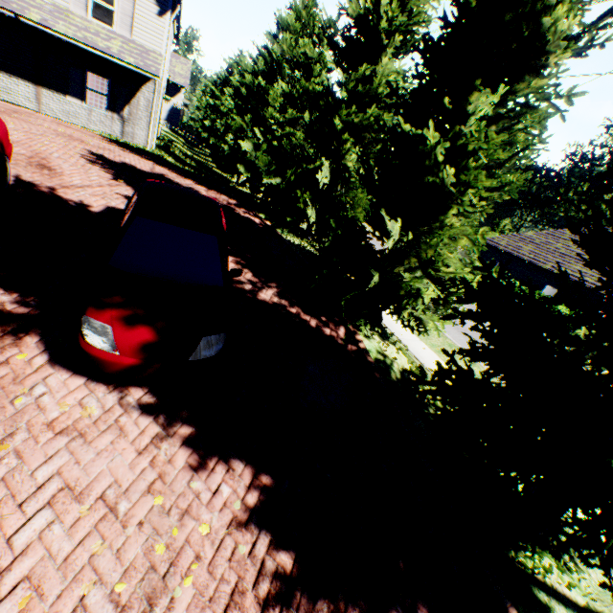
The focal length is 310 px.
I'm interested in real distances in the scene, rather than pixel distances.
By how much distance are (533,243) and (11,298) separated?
31410 millimetres

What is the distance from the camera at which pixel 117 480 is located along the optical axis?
3.28m

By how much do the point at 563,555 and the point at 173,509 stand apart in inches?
235

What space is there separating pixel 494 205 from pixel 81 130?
3153 inches

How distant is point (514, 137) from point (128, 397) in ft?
28.6

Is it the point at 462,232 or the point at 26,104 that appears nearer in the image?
the point at 462,232

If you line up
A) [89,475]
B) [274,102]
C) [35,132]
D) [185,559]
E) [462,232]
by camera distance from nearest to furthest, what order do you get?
[185,559]
[89,475]
[462,232]
[35,132]
[274,102]

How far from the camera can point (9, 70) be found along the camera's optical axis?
13.7 m

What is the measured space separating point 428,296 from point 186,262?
15.5 feet

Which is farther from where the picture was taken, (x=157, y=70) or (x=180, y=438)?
(x=157, y=70)

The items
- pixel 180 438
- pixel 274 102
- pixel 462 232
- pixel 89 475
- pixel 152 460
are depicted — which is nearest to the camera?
pixel 89 475

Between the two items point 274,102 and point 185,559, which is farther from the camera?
point 274,102

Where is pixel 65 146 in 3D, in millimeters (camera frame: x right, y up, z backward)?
(-7724, 5144, -9828)

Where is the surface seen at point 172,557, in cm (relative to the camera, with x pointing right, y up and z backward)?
(-130, -245, -298)

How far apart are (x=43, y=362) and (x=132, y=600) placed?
2897 mm

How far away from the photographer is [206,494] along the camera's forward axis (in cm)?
352

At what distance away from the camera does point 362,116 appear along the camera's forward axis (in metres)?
9.97

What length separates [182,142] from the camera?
1630 inches

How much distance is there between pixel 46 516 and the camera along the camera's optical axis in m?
2.85

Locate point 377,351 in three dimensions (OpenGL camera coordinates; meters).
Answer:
(1.71, -1.09, -7.33)

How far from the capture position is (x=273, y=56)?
18531 millimetres

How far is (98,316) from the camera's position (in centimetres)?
376

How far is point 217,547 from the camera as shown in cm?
319
